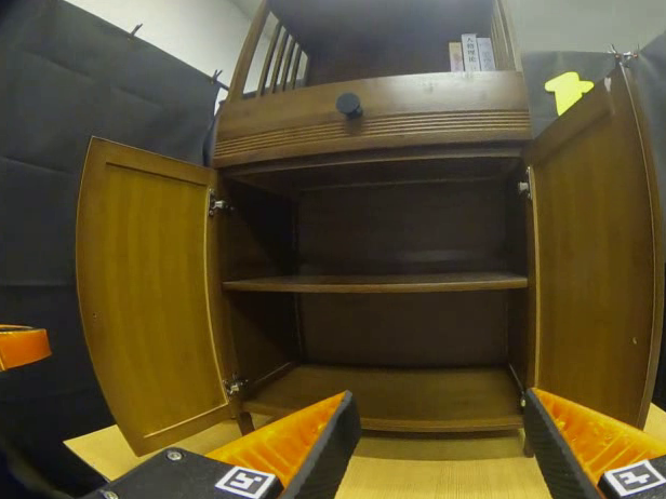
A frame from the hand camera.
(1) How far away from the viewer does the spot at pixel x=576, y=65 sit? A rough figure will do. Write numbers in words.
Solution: thirty-eight inches
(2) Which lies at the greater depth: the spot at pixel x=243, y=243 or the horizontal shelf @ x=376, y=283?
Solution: the spot at pixel x=243, y=243
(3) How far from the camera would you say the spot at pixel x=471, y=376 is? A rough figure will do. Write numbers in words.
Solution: twenty-nine inches
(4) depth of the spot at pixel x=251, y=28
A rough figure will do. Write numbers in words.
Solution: twenty-six inches
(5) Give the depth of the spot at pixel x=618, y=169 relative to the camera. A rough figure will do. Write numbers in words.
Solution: eight inches
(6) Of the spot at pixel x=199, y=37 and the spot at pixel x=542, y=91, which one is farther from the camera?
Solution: the spot at pixel x=199, y=37
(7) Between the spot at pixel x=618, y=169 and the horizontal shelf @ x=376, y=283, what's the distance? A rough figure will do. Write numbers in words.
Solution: sixteen inches
